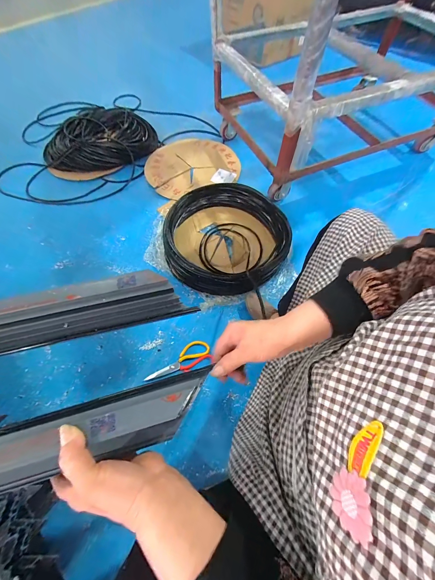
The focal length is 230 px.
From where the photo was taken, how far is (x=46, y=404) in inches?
27.46

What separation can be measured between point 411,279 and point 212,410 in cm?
60.6

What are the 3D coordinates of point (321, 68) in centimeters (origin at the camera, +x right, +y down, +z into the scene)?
(54.1, -114.7, 121.6)

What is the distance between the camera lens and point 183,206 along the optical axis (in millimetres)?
958

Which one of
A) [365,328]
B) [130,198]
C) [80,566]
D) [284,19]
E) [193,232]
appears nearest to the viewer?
[365,328]

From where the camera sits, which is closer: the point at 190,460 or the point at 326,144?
the point at 190,460

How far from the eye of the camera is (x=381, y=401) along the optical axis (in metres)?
0.18

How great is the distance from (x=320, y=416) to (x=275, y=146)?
1.42 m

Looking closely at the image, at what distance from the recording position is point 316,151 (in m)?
1.14

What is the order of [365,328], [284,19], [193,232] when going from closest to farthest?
[365,328]
[193,232]
[284,19]

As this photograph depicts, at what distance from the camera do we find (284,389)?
1.299 feet

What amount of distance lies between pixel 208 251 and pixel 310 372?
2.197 ft

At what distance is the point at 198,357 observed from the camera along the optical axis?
75.3 centimetres

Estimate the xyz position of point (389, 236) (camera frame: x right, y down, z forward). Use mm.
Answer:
(331, -104, 452)

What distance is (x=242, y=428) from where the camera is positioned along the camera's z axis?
18.36 inches

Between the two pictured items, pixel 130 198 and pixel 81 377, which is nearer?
pixel 81 377

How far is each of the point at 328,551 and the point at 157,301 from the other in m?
0.30

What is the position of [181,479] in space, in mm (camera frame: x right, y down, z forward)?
(-37, 200, 247)

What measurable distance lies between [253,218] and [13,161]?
1.27 metres

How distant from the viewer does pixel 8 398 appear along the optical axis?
0.70 m

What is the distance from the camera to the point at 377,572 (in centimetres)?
13.7

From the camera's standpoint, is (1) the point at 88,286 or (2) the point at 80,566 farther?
(2) the point at 80,566

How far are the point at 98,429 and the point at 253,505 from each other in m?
0.22
